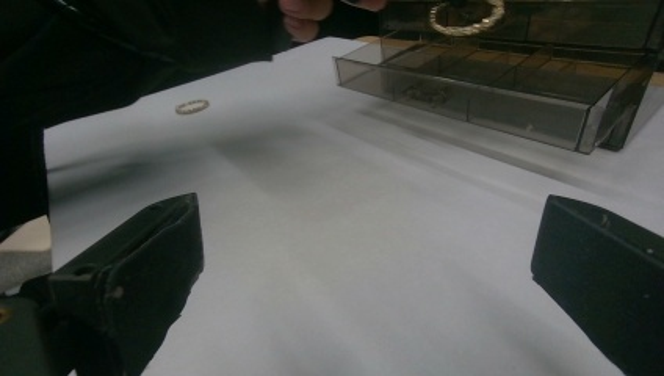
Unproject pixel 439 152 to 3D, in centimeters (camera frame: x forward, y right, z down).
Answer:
(28.5, 9.0, -2.9)

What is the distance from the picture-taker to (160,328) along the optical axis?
0.071m

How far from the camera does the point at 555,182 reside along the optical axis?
234 millimetres

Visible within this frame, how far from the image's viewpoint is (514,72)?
10.97 inches

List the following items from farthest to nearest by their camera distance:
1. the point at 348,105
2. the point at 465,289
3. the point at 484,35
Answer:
the point at 348,105
the point at 484,35
the point at 465,289

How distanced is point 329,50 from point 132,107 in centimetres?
32.3

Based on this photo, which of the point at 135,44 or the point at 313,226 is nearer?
the point at 313,226

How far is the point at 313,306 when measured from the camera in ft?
0.599

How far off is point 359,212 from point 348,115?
0.161 m

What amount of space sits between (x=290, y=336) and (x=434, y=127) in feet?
0.759

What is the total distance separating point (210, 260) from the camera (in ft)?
0.728

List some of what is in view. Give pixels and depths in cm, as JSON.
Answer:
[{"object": "open drawer", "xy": [484, 94], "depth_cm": 23.1}]

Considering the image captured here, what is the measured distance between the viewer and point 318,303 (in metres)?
0.183

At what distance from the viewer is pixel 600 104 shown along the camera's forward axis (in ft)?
0.626

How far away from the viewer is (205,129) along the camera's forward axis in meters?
0.394

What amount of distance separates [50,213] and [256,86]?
28.9 cm

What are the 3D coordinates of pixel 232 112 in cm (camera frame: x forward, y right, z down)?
(42.4, -12.3, -9.4)

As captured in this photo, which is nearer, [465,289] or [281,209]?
[465,289]
